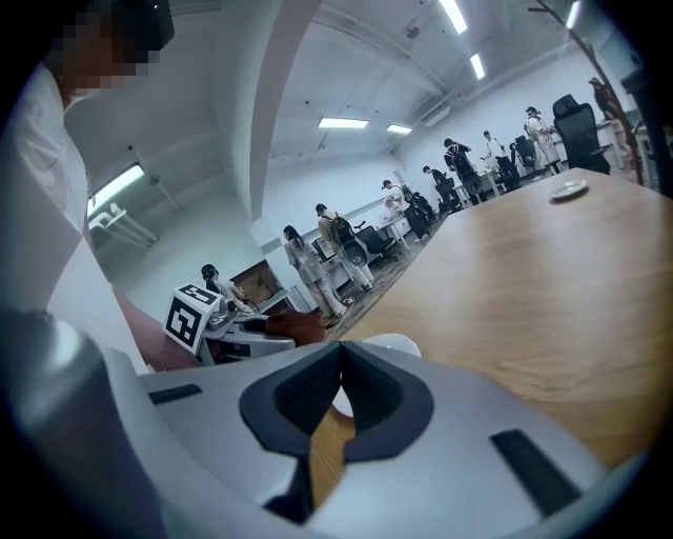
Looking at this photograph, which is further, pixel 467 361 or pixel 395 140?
pixel 395 140

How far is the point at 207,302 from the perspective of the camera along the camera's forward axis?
0.19 metres

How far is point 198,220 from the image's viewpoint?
2188 millimetres

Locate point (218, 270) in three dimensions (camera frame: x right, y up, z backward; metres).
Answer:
(-2.071, -0.025, -2.307)

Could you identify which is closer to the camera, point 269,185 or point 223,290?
point 223,290

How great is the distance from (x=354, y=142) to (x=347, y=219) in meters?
2.16

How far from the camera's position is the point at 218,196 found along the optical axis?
92.66 inches

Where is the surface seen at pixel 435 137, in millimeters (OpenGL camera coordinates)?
(2859, 3950, -3567)

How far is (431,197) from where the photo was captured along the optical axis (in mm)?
4613

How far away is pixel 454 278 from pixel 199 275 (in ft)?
10.48

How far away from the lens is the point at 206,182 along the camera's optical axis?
222.1 cm

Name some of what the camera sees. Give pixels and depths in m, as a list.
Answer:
- plate (400, 344): 0.228 m
- cloth (294, 328): 0.226 m

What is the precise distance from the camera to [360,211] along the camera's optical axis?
3797mm

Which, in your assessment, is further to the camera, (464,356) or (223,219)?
(223,219)

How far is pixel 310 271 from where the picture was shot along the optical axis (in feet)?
7.67

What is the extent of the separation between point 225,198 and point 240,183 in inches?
36.23

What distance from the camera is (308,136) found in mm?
2568

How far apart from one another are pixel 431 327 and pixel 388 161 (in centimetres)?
575.3
